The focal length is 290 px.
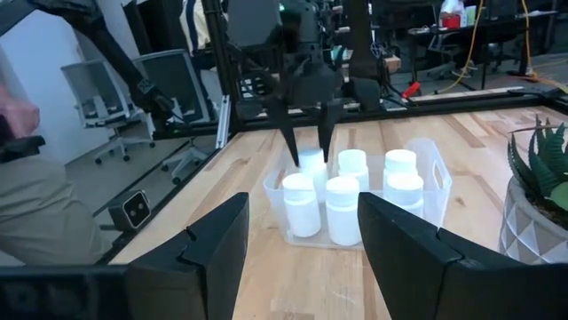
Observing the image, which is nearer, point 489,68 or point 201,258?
point 201,258

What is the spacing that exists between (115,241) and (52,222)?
1.036 ft

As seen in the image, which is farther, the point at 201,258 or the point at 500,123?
the point at 500,123

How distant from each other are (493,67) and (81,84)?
4.640 metres

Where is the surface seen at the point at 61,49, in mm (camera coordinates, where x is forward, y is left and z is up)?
(3151, 2447, 1226)

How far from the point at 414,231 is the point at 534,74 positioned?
4.707 metres

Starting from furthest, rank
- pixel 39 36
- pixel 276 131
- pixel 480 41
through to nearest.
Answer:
pixel 480 41
pixel 39 36
pixel 276 131

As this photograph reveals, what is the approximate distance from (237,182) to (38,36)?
12.178 ft

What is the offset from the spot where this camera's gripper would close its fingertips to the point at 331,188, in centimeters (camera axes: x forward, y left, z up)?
(19.6, -4.0, -1.1)

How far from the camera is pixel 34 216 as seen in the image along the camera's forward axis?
581 millimetres

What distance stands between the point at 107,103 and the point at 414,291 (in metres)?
3.252

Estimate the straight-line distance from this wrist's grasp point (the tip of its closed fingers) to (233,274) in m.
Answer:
0.038

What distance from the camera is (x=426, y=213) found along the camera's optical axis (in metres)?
0.296

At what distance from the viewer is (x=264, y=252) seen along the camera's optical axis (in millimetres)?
346

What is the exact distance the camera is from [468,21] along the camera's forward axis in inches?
131.38

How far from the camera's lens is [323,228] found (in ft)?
1.148

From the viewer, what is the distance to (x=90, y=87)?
2.722 meters

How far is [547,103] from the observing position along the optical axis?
61.8cm

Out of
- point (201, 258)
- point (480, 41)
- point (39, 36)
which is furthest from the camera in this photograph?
point (480, 41)

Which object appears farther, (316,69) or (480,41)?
(480,41)

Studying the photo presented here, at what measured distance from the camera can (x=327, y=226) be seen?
348 millimetres

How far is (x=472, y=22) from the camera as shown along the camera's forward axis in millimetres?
3330

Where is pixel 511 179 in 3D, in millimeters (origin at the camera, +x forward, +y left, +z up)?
(188, -150, -12)

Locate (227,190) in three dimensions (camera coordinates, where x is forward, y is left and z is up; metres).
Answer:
(0.504, 0.097, -0.052)

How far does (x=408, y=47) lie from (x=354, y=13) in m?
3.376

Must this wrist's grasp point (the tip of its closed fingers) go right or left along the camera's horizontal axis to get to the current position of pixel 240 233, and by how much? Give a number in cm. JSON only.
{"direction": "left", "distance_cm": 2.4}

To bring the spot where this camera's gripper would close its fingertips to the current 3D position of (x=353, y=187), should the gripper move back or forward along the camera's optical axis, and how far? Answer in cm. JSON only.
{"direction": "forward", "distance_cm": 19.2}
